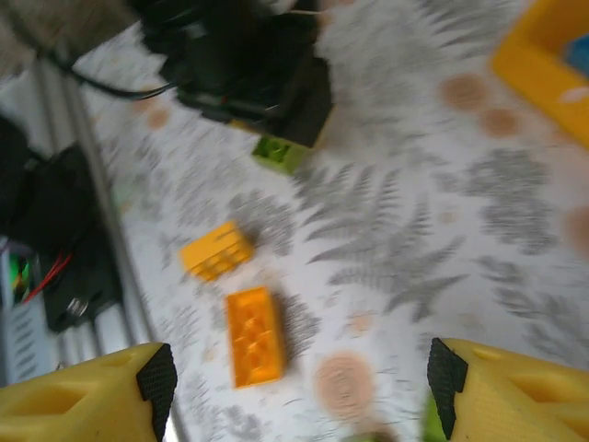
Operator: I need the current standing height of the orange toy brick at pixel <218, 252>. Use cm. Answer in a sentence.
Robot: As it sits, the orange toy brick at pixel <218, 252> is 3.2 cm tall.
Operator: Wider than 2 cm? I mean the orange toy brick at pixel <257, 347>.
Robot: Yes
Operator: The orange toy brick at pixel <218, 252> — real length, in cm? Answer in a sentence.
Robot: The span of the orange toy brick at pixel <218, 252> along its longest direction is 4.7 cm.
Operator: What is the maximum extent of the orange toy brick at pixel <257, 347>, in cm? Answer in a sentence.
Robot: The true length of the orange toy brick at pixel <257, 347>, not its pixel size, is 6.2 cm.
